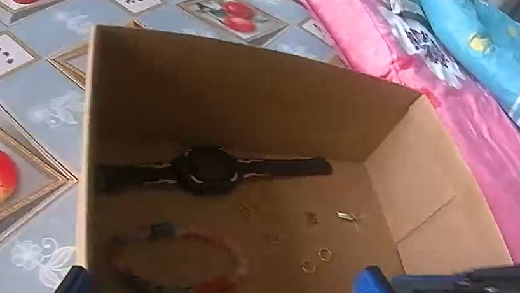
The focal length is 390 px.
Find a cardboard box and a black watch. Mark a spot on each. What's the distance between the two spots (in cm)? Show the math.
Cardboard box: at (161, 93), depth ≈ 28.9 cm
Black watch: at (206, 171), depth ≈ 31.6 cm
Gap in the image plane ≈ 6.8 cm
Depth gap = 31.6 - 28.9 = 2.7 cm
Distance = √(gap in the image plane² + depth gap²) = √(6.8² + 2.7²) = 7.3 cm
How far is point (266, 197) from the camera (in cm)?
33.8
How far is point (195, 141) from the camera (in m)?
0.338
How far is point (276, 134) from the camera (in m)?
0.352
